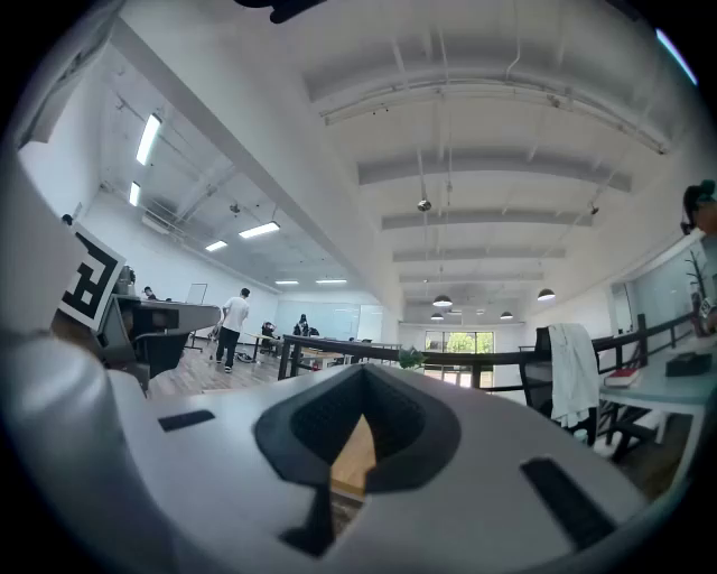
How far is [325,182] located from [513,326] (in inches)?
291.47

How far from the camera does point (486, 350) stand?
5128mm

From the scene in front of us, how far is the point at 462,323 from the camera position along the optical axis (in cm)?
562.3

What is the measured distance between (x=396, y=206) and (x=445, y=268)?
2910mm

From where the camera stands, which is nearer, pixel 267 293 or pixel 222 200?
pixel 222 200

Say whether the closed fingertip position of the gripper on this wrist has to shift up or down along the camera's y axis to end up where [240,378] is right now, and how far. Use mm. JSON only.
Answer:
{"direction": "down", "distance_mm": 1592}

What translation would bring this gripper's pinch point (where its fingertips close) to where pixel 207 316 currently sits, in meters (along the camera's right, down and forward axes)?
(-0.151, -0.019, 0.031)

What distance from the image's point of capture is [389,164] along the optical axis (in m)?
2.323

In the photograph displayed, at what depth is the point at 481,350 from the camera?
520.4 centimetres

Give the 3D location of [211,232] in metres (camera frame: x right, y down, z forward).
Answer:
(-5.002, -1.701, 4.421)

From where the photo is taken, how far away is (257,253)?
571.2 cm

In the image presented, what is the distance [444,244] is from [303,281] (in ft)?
16.415

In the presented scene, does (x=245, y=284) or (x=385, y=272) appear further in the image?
(x=245, y=284)

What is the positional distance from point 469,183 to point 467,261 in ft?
8.982

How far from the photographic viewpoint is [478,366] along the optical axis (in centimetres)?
88.4

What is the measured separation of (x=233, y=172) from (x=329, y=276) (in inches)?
173.50

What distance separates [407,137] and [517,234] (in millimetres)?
3504

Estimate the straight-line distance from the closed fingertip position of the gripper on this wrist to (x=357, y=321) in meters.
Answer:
5.748

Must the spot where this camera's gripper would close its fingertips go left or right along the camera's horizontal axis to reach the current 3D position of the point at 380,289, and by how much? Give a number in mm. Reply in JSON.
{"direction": "right", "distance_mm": 439}

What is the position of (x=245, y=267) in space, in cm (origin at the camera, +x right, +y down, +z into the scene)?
(-419.2, -59.2, 544.2)

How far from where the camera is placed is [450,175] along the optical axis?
210.2 centimetres

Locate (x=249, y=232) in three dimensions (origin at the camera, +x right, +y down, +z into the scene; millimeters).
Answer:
(-2271, -1034, 2990)

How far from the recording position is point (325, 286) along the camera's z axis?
6148 millimetres

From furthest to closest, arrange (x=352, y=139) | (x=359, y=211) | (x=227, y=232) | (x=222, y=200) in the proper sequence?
(x=227, y=232), (x=222, y=200), (x=359, y=211), (x=352, y=139)

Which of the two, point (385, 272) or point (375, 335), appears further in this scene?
point (375, 335)

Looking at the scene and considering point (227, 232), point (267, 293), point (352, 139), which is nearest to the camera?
point (352, 139)

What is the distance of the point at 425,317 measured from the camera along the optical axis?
6.335 m
